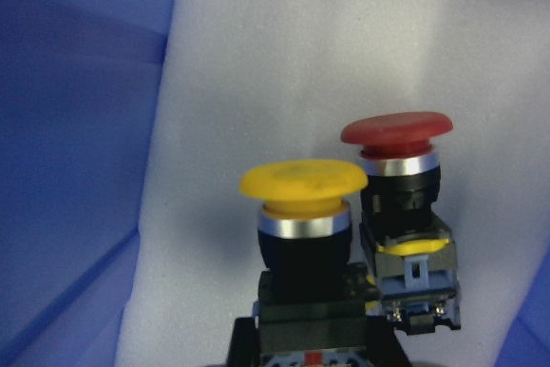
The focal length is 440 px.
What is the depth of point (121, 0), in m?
0.129
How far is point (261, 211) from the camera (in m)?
0.142
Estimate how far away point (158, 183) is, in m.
0.189
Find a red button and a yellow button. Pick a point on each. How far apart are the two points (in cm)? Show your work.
Red button: at (401, 135), depth ≈ 14.6 cm
Yellow button: at (299, 188), depth ≈ 13.4 cm
Difference across the image ≈ 3.8 cm
Depth difference = 14.6 − 13.4 = 1.2 cm
Straight-line distance = √(difference across the image² + depth difference²) = √(3.8² + 1.2²) = 4.0 cm
